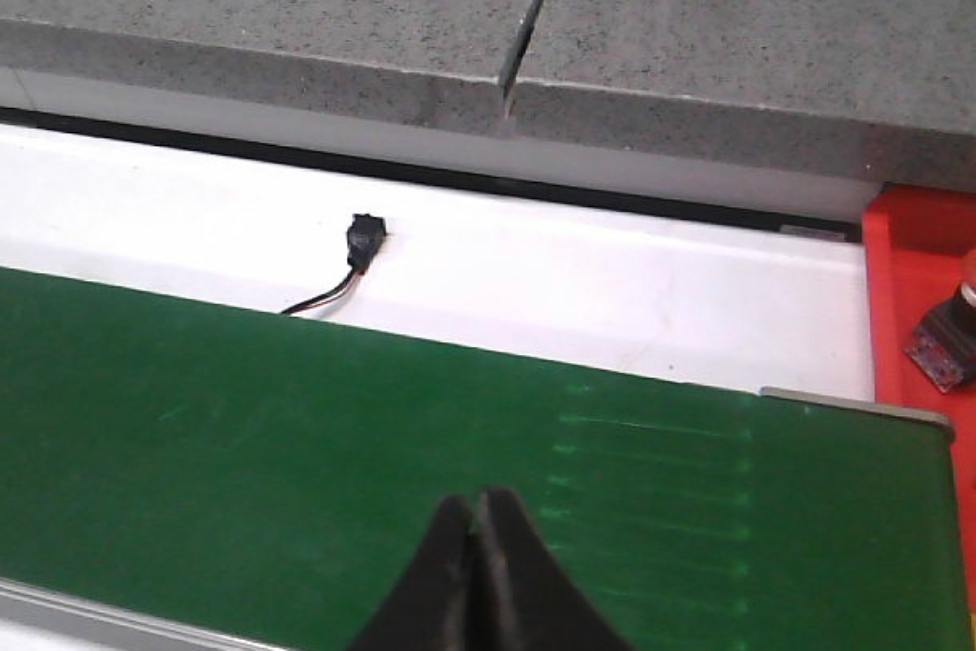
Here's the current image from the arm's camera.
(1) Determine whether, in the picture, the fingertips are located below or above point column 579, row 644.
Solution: above
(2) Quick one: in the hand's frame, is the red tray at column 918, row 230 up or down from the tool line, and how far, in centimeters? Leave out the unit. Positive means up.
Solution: -3.2
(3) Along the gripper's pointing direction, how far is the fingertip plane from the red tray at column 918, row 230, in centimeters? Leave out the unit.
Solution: 36.1
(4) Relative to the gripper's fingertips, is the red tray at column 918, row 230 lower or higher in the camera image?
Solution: higher
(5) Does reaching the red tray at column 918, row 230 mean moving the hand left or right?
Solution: right
